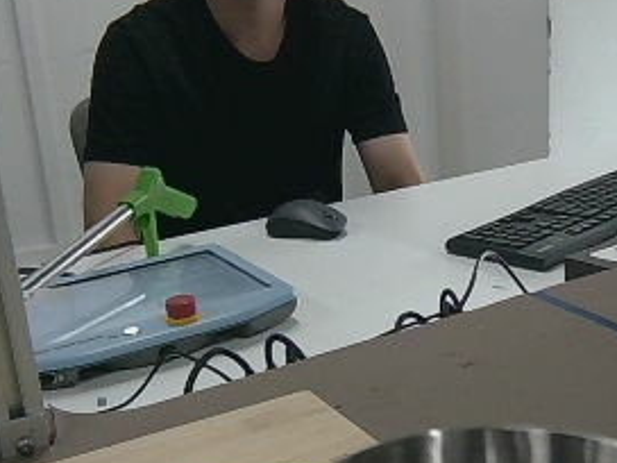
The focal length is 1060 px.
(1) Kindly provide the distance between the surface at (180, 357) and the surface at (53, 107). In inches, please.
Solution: distance from the surface at (180, 357) to the surface at (53, 107) is roughly 65.2 inches
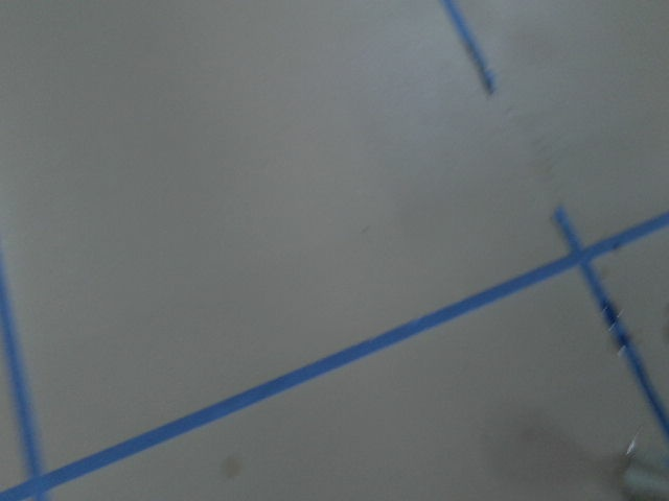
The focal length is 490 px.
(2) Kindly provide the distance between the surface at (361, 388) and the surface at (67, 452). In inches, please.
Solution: distance from the surface at (361, 388) to the surface at (67, 452) is roughly 7.9 inches
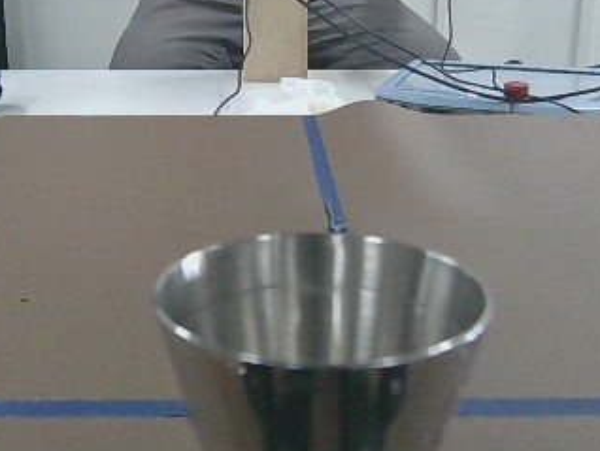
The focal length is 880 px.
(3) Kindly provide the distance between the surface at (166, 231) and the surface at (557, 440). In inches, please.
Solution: distance from the surface at (166, 231) to the surface at (557, 440) is roughly 9.2 inches
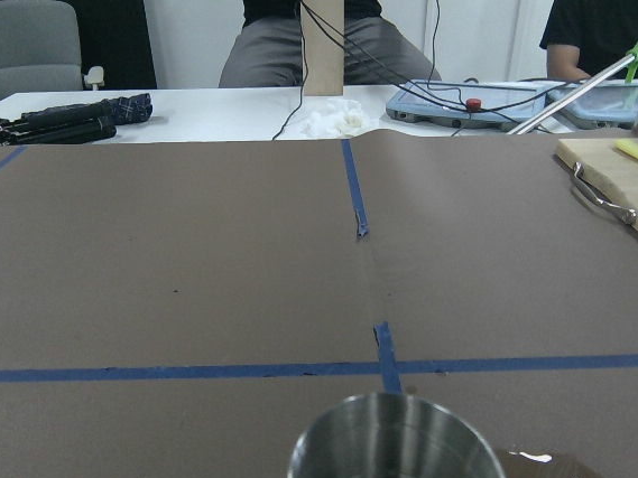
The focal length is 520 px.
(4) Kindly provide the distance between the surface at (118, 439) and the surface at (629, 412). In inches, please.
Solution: distance from the surface at (118, 439) to the surface at (629, 412) is roughly 10.8 inches
